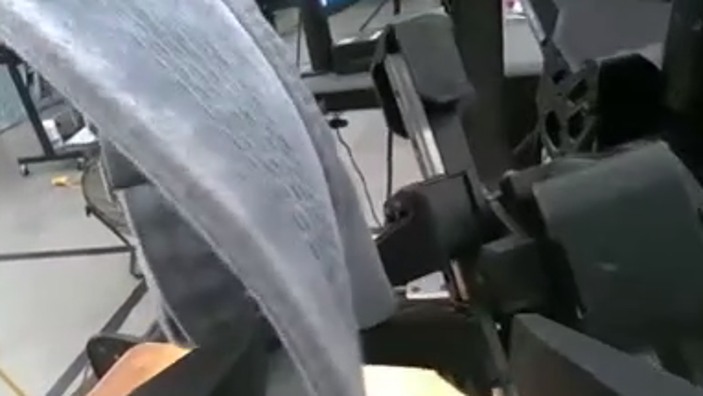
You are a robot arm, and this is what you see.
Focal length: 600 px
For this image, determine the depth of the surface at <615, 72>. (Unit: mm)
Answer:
215
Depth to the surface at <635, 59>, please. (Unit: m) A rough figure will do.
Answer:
0.21
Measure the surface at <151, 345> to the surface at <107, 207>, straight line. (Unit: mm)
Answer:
2324
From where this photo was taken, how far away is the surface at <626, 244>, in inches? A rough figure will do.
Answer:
6
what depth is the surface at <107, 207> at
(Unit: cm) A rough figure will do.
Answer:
271
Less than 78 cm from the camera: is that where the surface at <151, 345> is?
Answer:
Yes
